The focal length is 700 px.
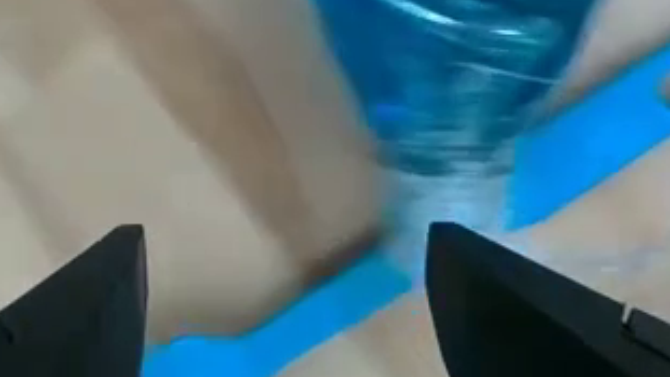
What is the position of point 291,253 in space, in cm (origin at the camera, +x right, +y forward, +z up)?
(-1.3, 19.7, -1.8)

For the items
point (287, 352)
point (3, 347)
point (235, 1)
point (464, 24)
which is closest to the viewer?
point (3, 347)

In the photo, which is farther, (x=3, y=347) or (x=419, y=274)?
(x=419, y=274)

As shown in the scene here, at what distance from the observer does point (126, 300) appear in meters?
0.085

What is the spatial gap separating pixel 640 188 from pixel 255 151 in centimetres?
9.9

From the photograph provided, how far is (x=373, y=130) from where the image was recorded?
0.164 metres

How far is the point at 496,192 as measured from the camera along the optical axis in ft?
0.555

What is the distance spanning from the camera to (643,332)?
0.253 ft

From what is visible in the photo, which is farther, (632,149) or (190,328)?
(190,328)

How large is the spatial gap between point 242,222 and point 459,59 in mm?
78

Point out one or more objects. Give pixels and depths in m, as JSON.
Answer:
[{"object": "blue brush", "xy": [531, 179], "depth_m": 0.185}]

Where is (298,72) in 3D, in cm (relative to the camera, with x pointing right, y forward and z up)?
(-1.0, 18.1, 3.0)

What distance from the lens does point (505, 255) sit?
98 millimetres

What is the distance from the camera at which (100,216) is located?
0.194 meters

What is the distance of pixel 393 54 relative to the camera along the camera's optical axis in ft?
0.494

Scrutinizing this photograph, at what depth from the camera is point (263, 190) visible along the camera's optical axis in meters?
0.191

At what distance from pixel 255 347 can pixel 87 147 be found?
0.073 metres

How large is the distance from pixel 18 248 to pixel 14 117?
0.040 metres
